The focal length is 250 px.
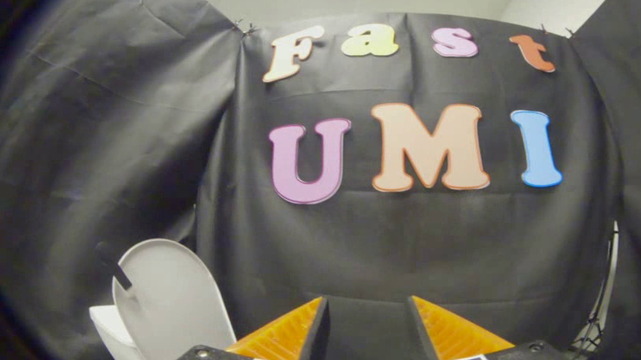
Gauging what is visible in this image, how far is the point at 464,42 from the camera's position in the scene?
30.11 inches

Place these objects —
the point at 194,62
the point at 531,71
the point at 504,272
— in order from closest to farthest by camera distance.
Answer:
the point at 504,272, the point at 531,71, the point at 194,62

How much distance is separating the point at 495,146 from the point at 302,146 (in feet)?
1.979

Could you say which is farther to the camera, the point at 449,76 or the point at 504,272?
the point at 449,76

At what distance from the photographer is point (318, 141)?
2.625ft

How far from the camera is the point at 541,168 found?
546mm

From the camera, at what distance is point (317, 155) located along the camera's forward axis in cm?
78.4

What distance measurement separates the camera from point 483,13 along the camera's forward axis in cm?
148.4

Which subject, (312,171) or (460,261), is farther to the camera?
(312,171)

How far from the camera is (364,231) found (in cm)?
65.9

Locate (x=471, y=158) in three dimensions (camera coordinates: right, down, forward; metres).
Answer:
(0.420, -0.072, 0.625)

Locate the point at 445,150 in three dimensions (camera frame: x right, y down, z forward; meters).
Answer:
(0.350, -0.101, 0.657)

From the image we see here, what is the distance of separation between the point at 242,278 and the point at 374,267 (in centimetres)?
42.0

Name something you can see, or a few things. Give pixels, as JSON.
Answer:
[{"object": "small dark handle", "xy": [116, 266]}, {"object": "thin metal stand", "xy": [598, 321]}, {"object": "white tank", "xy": [111, 336]}, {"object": "white toilet lid", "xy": [173, 305]}]

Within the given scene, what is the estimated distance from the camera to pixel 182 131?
84.8cm

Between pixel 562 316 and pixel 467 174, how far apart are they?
25.47 inches

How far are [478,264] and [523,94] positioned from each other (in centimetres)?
69.0

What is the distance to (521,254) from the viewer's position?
0.500m
